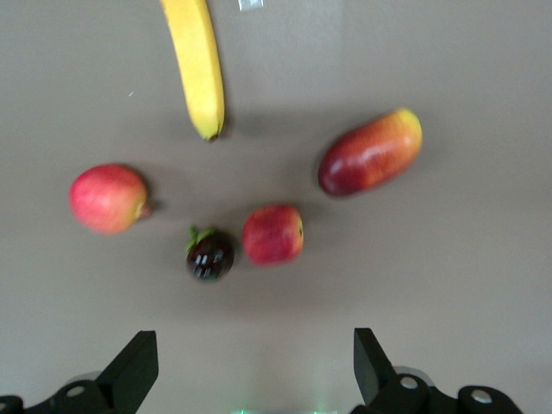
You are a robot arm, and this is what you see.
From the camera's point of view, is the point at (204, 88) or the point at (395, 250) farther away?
point at (395, 250)
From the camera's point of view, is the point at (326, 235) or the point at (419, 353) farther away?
point at (419, 353)
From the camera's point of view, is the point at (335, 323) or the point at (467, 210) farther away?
point at (335, 323)
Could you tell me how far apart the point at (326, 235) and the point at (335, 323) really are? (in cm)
15.1
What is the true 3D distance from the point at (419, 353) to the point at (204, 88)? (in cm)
49.2
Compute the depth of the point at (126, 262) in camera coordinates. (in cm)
46.8
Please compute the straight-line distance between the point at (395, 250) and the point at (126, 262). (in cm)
37.0
